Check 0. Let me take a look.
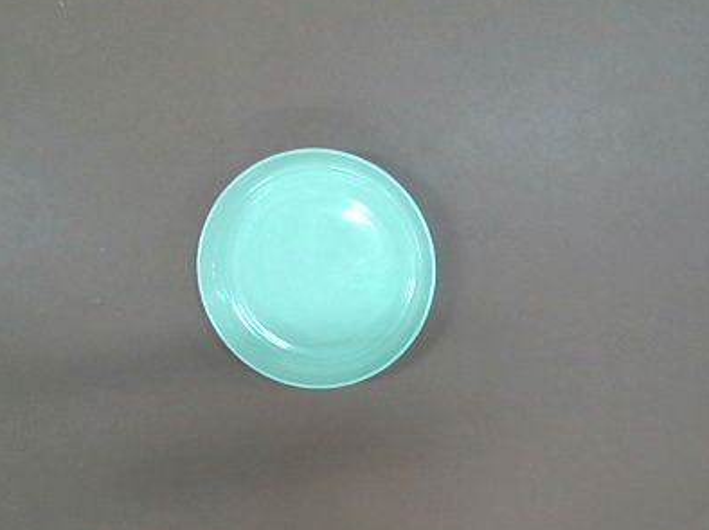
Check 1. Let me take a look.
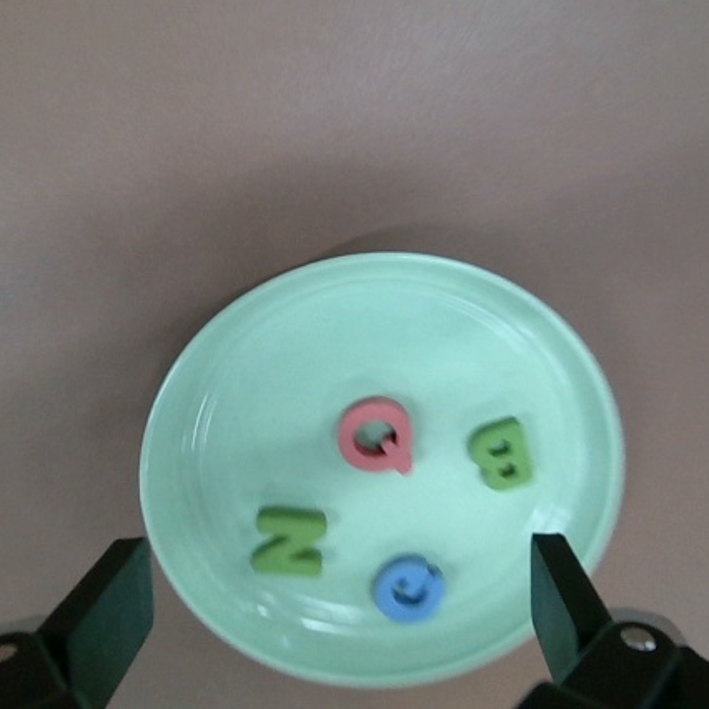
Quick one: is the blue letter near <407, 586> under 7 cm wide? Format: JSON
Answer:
{"answer": true}
